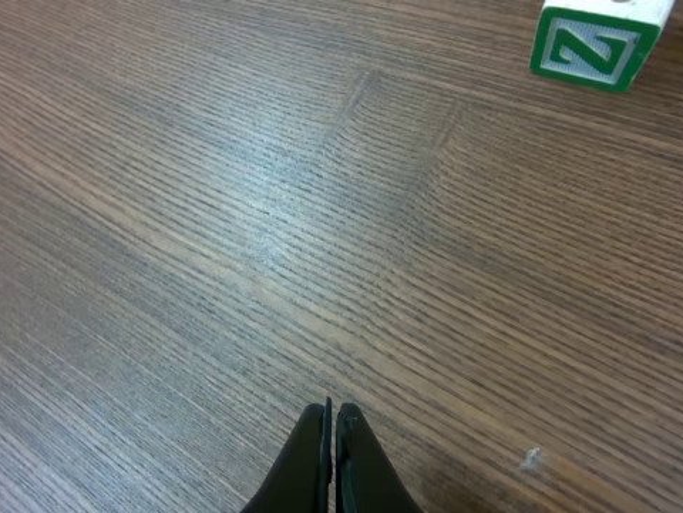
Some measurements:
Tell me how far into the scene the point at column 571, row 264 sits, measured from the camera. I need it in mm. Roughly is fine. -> I'd say 136 mm.
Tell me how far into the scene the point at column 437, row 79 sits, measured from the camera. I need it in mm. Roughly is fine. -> I'd say 162 mm.
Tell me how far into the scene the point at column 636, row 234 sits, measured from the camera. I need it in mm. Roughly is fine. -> I'd say 134 mm.
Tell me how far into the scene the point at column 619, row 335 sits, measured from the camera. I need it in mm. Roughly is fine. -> I'd say 129 mm.
